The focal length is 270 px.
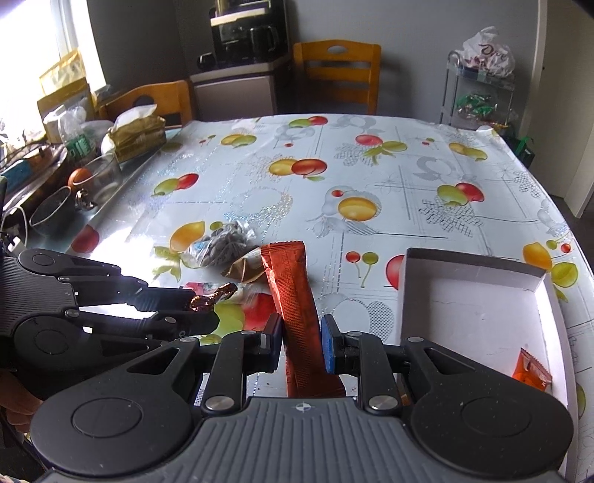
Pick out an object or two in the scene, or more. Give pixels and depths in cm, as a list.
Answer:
- white box (479, 294): 26.5 cm
- orange stick pack (293, 294): 15.5 cm

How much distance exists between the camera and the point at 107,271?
0.167 meters

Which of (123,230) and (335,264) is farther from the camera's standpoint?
(123,230)

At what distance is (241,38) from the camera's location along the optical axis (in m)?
1.029

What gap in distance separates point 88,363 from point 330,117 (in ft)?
2.228

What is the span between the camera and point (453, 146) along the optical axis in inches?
19.77

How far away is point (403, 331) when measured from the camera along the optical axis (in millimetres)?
248

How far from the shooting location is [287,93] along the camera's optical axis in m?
1.223

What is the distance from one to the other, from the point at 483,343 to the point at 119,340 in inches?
11.88

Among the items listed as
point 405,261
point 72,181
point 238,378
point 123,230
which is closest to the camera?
point 238,378

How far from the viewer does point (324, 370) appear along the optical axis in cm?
13.0

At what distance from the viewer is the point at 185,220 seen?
39.9 centimetres

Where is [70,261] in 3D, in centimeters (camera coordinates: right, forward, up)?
(-16.4, 14.4, -0.5)

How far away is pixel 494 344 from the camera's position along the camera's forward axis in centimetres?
22.3

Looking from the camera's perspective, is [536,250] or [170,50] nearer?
[536,250]

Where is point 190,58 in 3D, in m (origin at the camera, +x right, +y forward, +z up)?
(-0.677, 1.258, 1.183)

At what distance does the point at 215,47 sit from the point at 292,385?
5.156 feet

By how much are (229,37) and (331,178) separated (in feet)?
4.092
